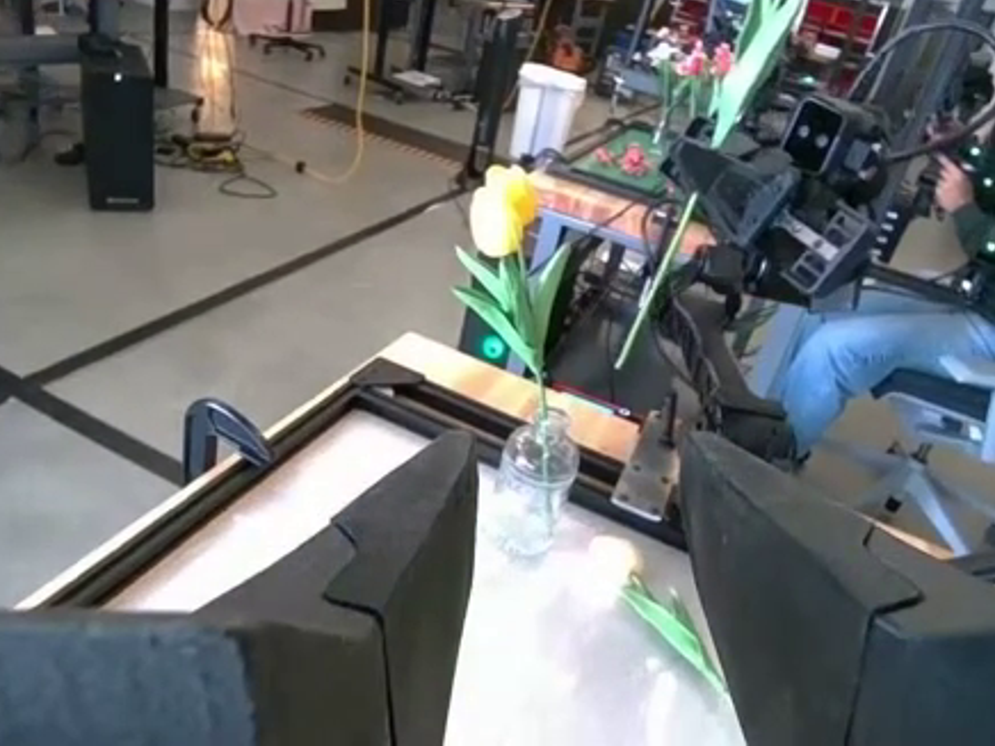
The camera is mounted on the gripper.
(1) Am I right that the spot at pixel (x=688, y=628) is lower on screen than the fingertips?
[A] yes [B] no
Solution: [A]
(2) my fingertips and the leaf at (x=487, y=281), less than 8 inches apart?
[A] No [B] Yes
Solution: [A]
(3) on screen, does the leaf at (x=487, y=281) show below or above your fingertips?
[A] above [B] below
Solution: [A]
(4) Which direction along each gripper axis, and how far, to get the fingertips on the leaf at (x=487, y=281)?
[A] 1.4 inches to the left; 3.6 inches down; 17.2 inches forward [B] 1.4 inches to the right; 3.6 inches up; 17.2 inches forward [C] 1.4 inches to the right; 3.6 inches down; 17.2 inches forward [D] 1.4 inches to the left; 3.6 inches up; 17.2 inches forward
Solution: [A]
